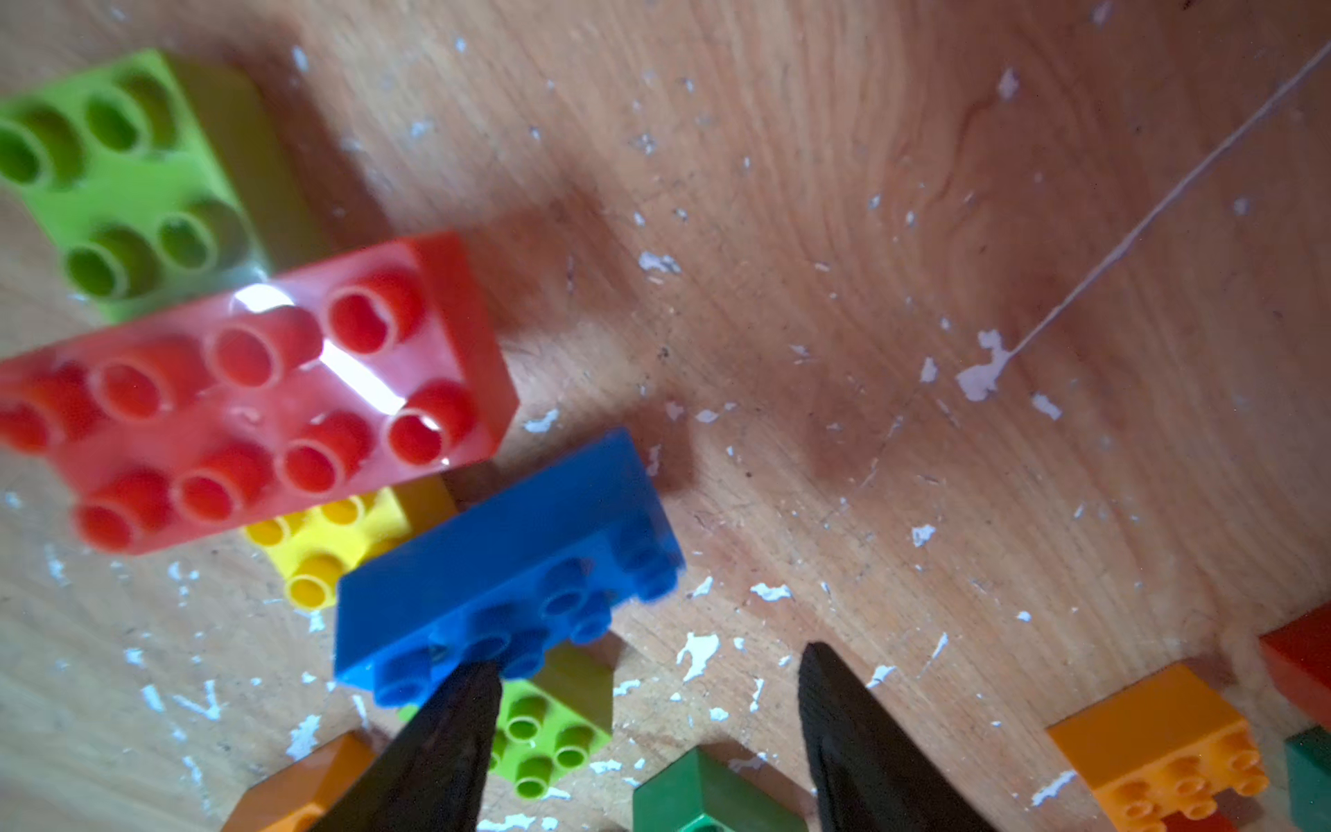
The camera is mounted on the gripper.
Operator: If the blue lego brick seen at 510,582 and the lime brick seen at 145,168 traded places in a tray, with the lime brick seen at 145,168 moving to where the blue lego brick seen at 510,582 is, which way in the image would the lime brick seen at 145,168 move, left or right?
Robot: Right
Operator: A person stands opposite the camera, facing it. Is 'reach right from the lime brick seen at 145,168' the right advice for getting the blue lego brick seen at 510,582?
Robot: No
